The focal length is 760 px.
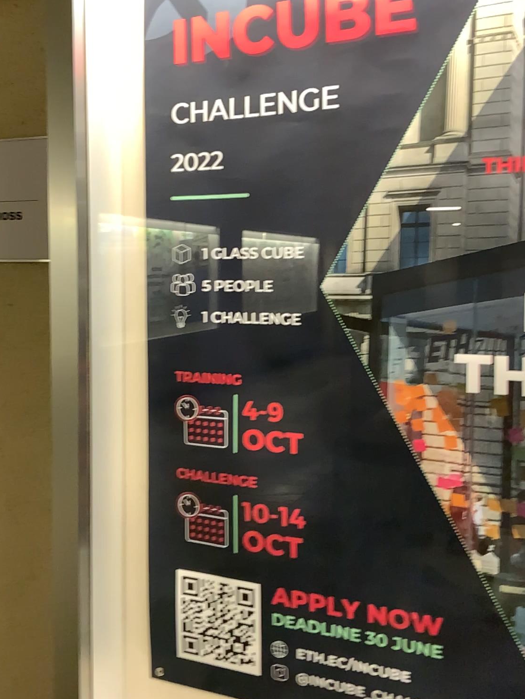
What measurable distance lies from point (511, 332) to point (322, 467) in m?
0.32

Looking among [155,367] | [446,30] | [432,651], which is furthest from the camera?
[155,367]

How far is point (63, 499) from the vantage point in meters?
1.12

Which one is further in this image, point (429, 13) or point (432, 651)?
point (432, 651)

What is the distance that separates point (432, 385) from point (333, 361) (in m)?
0.14

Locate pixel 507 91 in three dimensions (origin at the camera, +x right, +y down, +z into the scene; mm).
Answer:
(304, -321, 936)

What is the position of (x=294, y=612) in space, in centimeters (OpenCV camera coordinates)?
(5, 38, 113)

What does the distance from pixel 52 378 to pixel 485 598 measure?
657 mm

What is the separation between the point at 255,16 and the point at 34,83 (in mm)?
414

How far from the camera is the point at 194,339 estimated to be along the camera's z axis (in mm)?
1149

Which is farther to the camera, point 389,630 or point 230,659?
point 230,659

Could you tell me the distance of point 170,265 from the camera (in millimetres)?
1149

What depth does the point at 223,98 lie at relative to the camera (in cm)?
109

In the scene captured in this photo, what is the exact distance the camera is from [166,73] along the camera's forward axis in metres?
1.12

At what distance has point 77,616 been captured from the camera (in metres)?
1.15

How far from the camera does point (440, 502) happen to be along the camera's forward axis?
1.03 m

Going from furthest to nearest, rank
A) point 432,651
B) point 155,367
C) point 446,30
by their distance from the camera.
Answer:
1. point 155,367
2. point 432,651
3. point 446,30

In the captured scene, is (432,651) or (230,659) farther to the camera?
(230,659)

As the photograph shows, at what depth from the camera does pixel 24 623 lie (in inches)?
54.0

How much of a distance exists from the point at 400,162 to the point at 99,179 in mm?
459

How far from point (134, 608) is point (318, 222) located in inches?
27.2

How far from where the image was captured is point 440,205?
985 millimetres

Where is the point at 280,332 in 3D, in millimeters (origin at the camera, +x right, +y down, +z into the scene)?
(25, -25, 1099)
